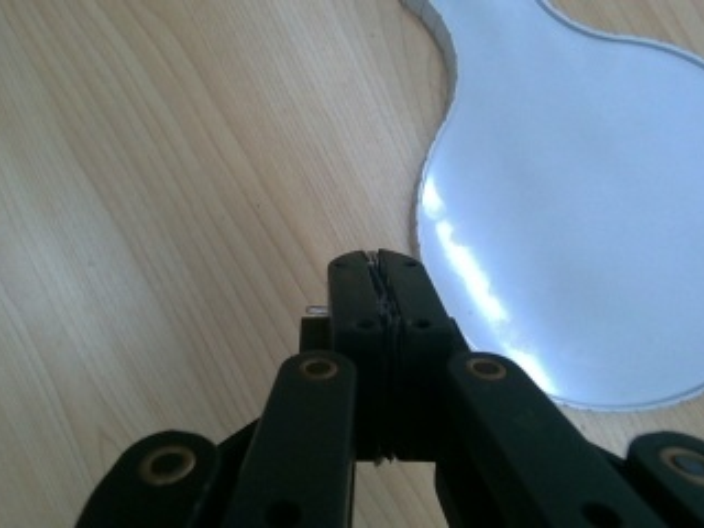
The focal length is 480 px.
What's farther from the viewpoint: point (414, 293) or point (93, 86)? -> Point (93, 86).
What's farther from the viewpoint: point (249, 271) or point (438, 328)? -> Point (249, 271).
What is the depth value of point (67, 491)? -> 9 inches.
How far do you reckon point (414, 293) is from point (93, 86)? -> 9 inches.
